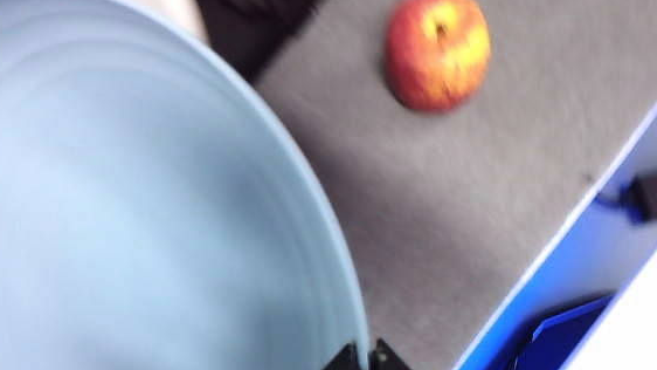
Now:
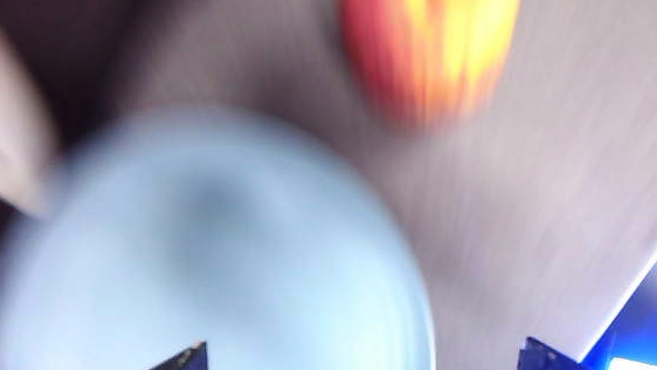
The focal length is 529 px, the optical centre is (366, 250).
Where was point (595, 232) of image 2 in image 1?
[541, 189]
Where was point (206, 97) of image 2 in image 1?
[296, 109]
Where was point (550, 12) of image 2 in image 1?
[512, 59]
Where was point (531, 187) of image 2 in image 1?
[500, 163]
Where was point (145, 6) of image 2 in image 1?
[263, 55]
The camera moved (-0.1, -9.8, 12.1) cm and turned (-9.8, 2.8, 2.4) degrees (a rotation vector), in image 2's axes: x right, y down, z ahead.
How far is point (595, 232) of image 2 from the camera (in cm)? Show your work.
Match in image 1: (541, 189)
Lens distortion: small
With the camera's turn undone = (541, 189) rotated by (9.8, -2.8, -2.4) degrees = (514, 89)
Parallax in y = 89 - 232 = -143 px
Pixels from centre = 89 - 250 = -161 px
Depth = (focal length × move down - pixels from centre × move ahead) / parallax = (529 × (-9.8) - (-161) × 12.1) / (-143) = (-5184.2 - (-1948.1)) / (-143) = -3236.1 / (-143) = 22.6 cm
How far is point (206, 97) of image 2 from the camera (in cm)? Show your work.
Match in image 1: (296, 109)
Lens distortion: small
With the camera's turn undone = (296, 109) rotated by (9.8, -2.8, -2.4) degrees = (256, 9)
Parallax in y = 9 - 97 = -88 px
Pixels from centre = 9 - 250 = -241 px
Depth = (focal length × move down - pixels from centre × move ahead) / parallax = (529 × (-9.8) - (-241) × 12.1) / (-88) = (-5184.2 - (-2916.1)) / (-88) = -2268.1 / (-88) = 25.8 cm
